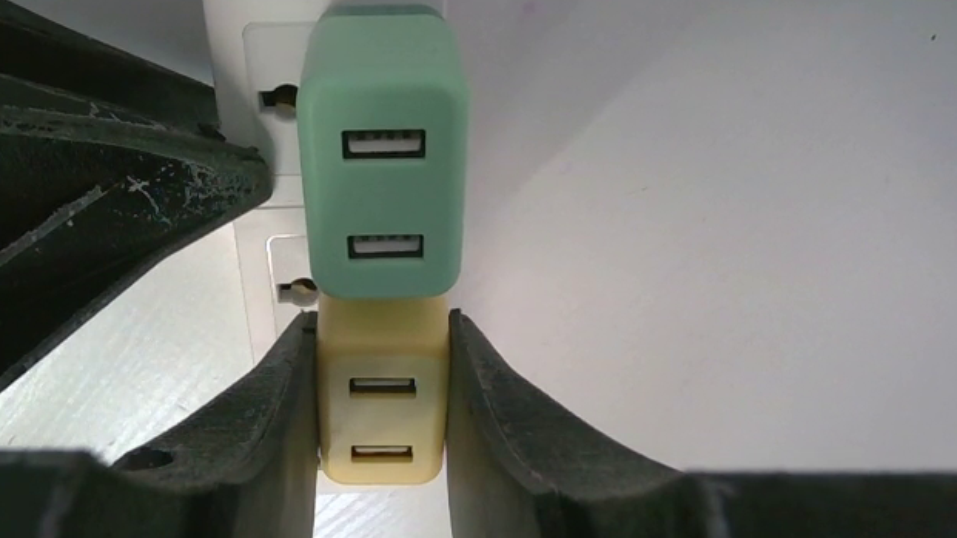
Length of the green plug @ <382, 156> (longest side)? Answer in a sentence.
A ruler laid along the green plug @ <382, 156> would read about 51 mm.
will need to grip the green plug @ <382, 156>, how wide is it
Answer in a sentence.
The physical width of the green plug @ <382, 156> comes out to 25 mm.
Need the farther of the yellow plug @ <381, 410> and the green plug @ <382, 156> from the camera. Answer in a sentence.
Out of the yellow plug @ <381, 410> and the green plug @ <382, 156>, the one further from the camera is the yellow plug.
